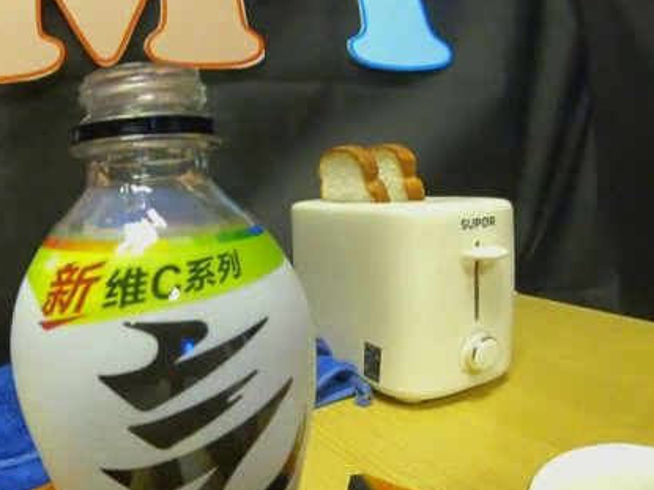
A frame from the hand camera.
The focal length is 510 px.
I want to know how far the spot at pixel (x=327, y=273) is from the camera.
A. 28.9 centimetres
B. 49.4 centimetres
C. 17.0 centimetres
B.
I want to know how far the spot at pixel (x=268, y=371) is from the camera.
A. 8.6 centimetres
B. 4.6 centimetres
C. 16.3 centimetres
A.
I want to know how far the spot at pixel (x=57, y=14) is from the camera.
A. 49.9 centimetres
B. 93.1 centimetres
C. 173.8 centimetres
D. 324.4 centimetres
A.
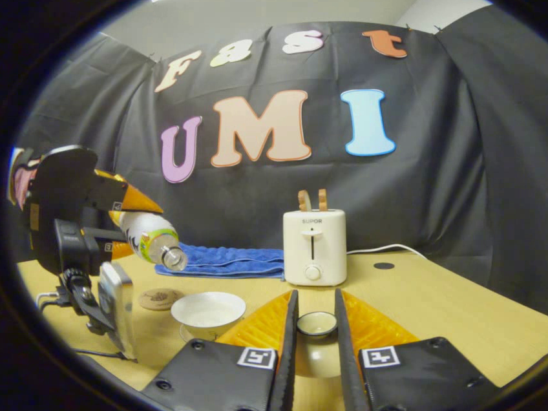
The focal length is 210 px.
I want to know how far the bottle at (x=152, y=234) is from the camera.
A. 26.1 centimetres
B. 12.1 centimetres
A.
I want to know how far the spot at pixel (x=316, y=179) is from the camera.
A. 73.1 centimetres
B. 141.0 centimetres
A.
I want to know how far the wooden table at (x=454, y=313) is from the camera.
A. 19.1 centimetres
B. 33.0 centimetres
A.
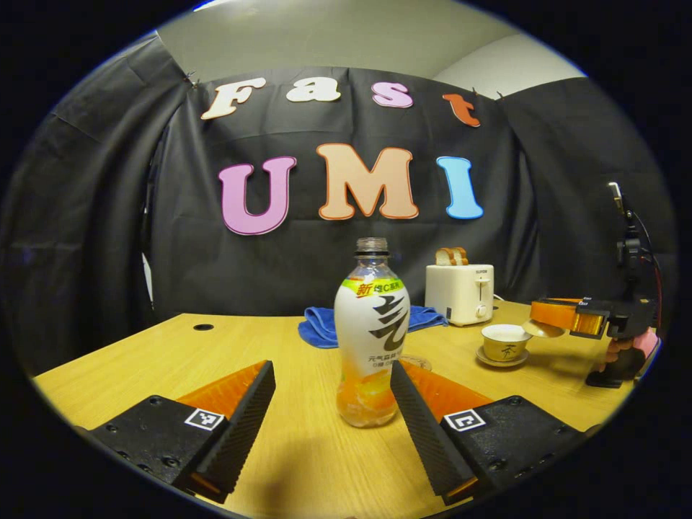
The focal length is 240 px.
I want to know how far the matching saucer at (x=501, y=360) is from the camera.
A. 184.9 centimetres
B. 50.7 centimetres
C. 26.6 centimetres
D. 96.9 centimetres
C.
I want to know how far the spot at pixel (x=349, y=377) is from the camera.
A. 27.8 centimetres
B. 17.9 centimetres
C. 11.5 centimetres
D. 43.2 centimetres
B.
I want to know how far the spot at pixel (x=154, y=197) is from the camera.
A. 62.9 centimetres
B. 123.3 centimetres
C. 32.1 centimetres
D. 241.7 centimetres
A.
